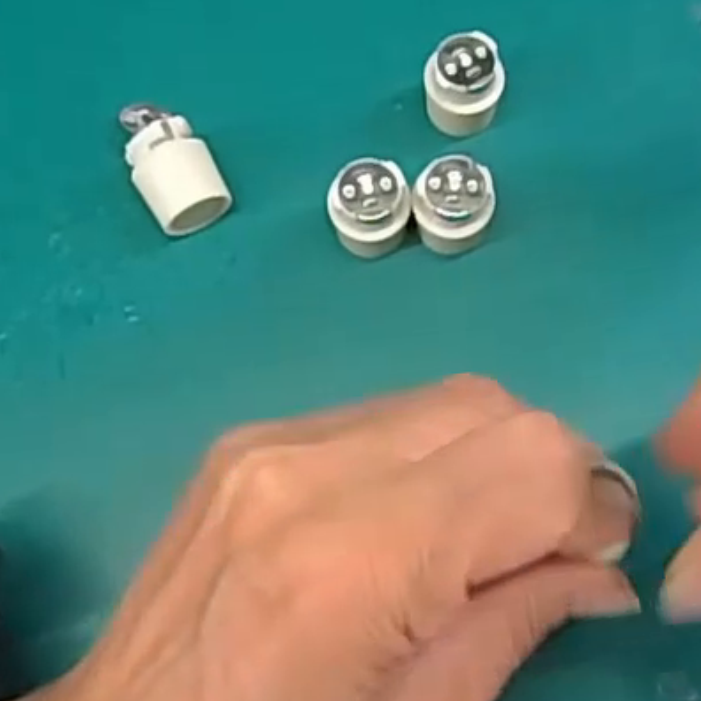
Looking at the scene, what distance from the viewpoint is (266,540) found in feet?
0.602

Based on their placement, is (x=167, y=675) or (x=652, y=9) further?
(x=652, y=9)

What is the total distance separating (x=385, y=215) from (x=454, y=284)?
1.48 inches

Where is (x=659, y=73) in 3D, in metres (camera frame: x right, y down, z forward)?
(0.091, -0.081, 0.297)

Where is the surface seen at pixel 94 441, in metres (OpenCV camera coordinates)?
(-0.067, 0.024, 0.284)

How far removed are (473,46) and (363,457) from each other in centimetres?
13.1

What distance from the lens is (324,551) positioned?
17.7cm

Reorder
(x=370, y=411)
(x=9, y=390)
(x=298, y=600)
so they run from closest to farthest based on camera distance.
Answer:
(x=298, y=600), (x=370, y=411), (x=9, y=390)

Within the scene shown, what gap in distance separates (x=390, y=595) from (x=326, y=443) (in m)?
0.033

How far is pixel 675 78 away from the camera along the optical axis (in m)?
0.296

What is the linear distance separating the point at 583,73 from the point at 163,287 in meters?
0.135

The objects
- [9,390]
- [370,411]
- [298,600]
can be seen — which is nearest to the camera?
[298,600]

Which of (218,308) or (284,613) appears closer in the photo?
(284,613)

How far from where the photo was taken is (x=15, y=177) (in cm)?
29.5

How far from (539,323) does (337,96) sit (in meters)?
0.087

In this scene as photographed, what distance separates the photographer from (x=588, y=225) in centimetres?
29.3

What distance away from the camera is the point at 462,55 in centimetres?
27.1

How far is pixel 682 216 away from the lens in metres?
0.290

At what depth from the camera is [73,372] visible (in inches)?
11.28

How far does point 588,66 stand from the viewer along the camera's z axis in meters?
0.299

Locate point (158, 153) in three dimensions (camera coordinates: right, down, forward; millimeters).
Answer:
(-51, -52, 278)

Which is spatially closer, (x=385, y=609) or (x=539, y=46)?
(x=385, y=609)

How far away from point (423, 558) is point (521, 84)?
0.557ft
